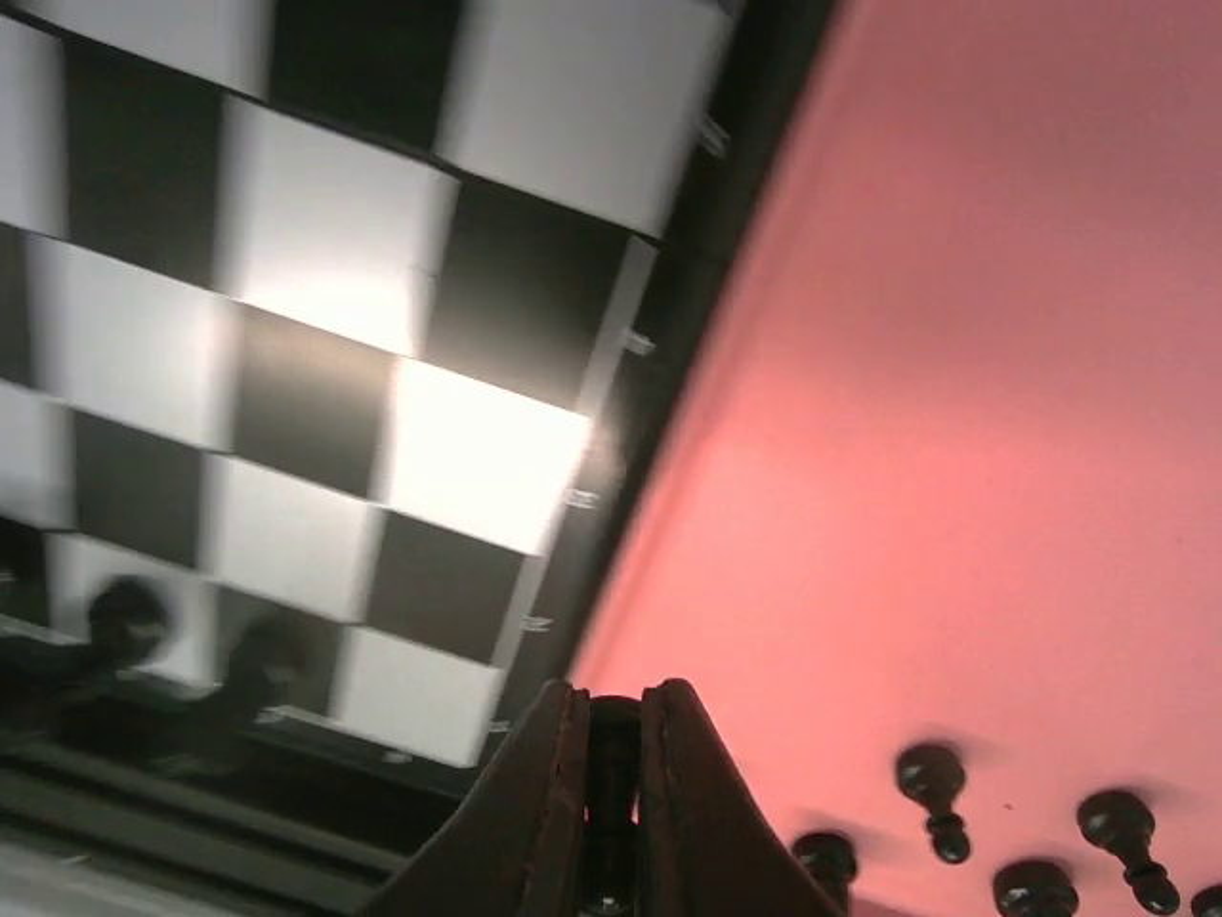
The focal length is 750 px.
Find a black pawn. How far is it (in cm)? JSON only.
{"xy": [930, 778], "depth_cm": 17.0}
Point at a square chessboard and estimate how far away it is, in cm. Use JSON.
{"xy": [329, 247], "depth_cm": 12.0}
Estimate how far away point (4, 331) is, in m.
0.13
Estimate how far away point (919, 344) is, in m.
0.13
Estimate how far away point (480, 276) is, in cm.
12.0
